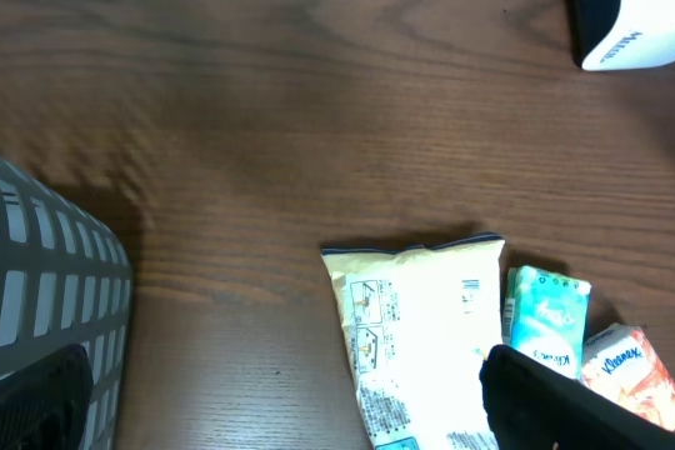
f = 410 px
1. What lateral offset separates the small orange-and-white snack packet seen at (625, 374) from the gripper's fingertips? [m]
0.248 m to the right.
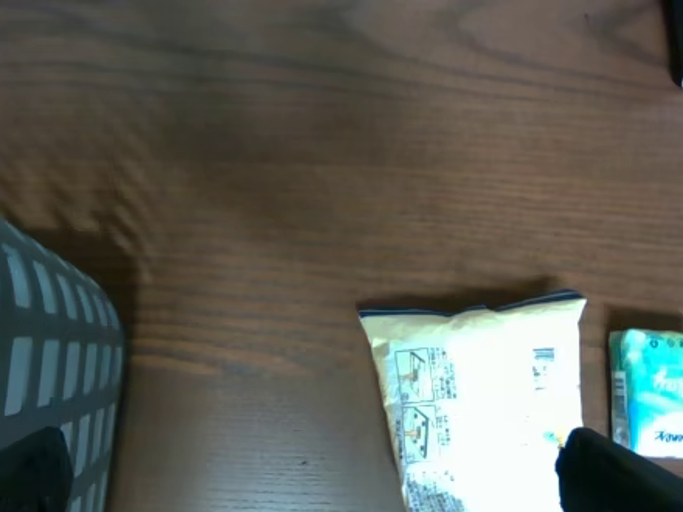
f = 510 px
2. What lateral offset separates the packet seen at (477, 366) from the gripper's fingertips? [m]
0.095 m to the right.
